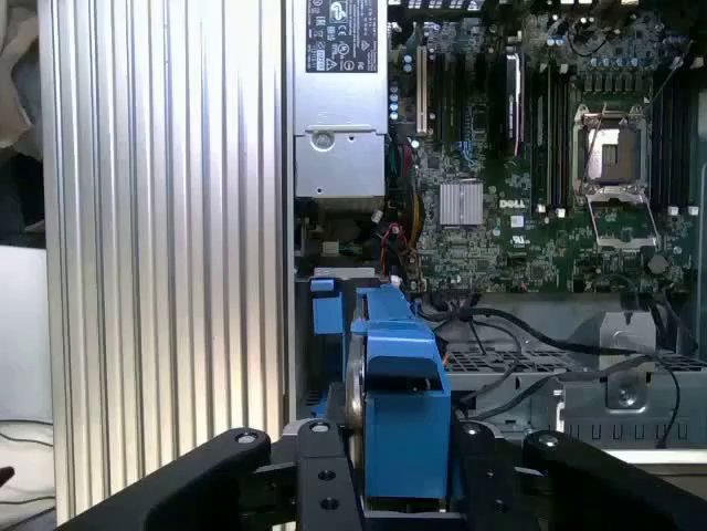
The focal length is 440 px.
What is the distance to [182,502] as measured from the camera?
8.9cm

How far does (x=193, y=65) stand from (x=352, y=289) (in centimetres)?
31.9

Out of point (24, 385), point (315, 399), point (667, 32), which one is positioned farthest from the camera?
point (24, 385)

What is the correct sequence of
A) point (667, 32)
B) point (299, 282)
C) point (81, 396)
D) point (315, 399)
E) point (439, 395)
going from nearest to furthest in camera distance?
point (439, 395) < point (299, 282) < point (315, 399) < point (667, 32) < point (81, 396)

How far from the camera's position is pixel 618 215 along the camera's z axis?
44.9cm

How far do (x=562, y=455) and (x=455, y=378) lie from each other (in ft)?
0.916

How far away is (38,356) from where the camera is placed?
1.923 ft

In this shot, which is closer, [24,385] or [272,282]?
[272,282]

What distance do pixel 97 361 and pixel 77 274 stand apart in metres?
0.098

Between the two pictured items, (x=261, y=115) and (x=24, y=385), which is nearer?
(x=261, y=115)

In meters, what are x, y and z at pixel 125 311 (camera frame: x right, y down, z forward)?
(-0.254, 0.045, 0.480)

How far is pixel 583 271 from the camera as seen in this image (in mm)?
452

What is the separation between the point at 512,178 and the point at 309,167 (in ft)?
0.787

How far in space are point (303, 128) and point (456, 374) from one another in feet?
0.780

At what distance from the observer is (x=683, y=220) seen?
446 mm

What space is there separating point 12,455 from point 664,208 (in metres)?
0.867

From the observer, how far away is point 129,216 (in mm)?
472

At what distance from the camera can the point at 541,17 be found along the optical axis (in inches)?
16.86

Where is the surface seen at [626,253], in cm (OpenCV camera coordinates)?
(28.3, -1.7, 45.0)

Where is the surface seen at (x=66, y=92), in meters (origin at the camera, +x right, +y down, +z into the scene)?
(-0.309, -0.191, 0.464)

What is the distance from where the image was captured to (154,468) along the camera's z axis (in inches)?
19.18

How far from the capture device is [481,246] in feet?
1.480
